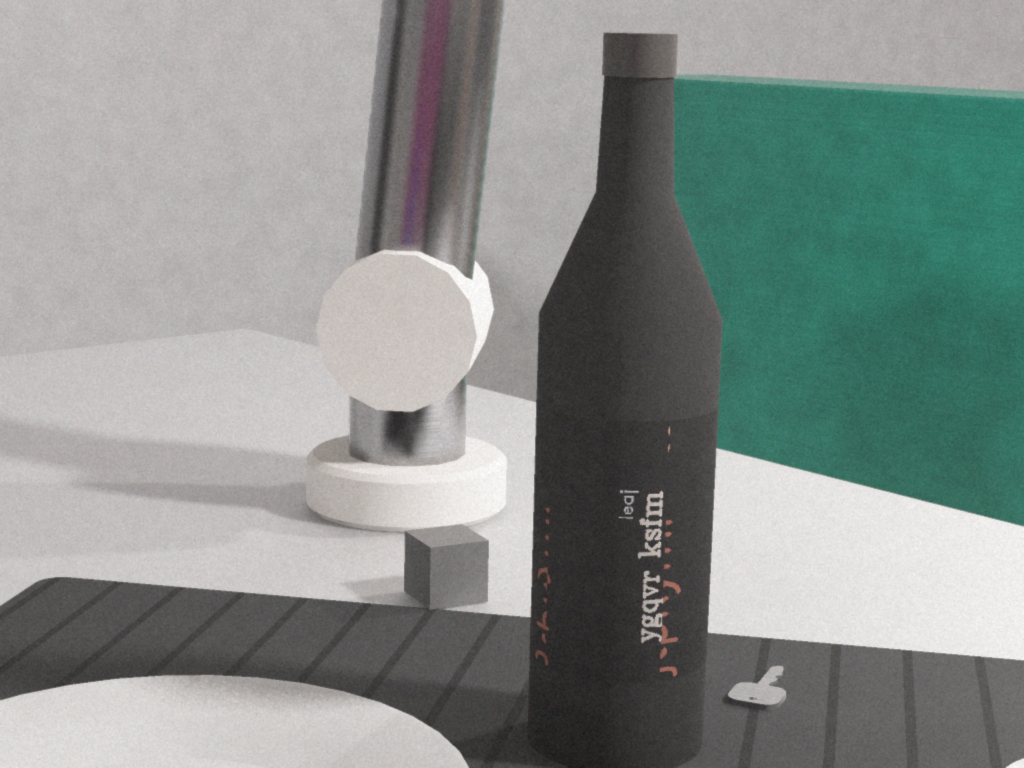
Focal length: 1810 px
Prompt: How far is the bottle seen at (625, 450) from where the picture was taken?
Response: Its depth is about 72.1 cm.

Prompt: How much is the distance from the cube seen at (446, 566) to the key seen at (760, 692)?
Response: Looks like 19.3 cm.

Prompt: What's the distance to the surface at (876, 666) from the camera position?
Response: Estimated at 88.1 cm.

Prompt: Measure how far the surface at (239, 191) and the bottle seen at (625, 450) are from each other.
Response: It comes to 369.9 cm.

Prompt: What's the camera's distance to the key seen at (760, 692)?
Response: 83.5 cm or so.

